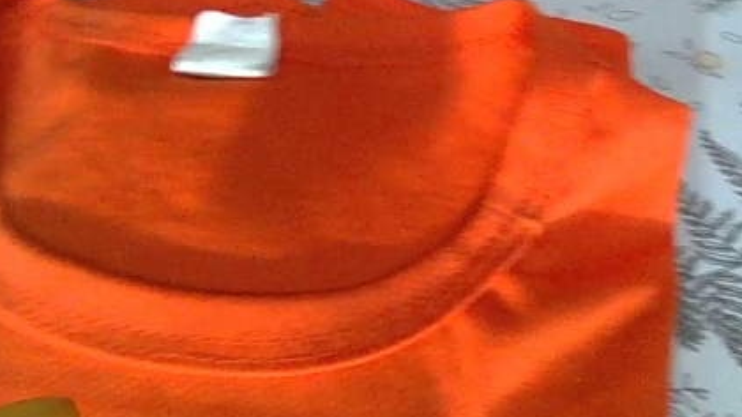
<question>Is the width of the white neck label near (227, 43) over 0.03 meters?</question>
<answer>no</answer>
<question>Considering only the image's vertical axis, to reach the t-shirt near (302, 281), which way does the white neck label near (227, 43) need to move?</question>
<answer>down</answer>
